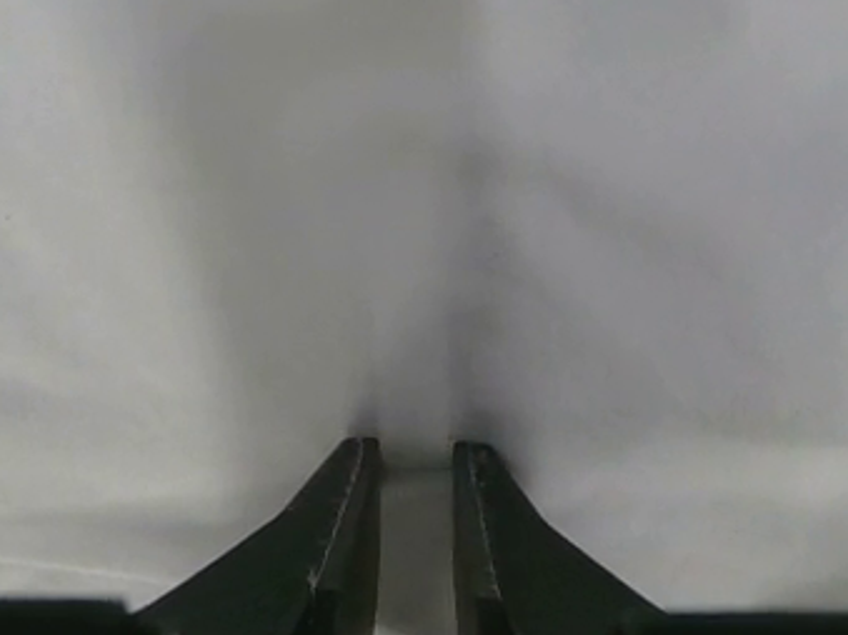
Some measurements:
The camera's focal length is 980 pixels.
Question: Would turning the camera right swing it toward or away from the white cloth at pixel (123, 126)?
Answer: Away from

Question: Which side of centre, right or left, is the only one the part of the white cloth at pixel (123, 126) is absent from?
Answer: Right

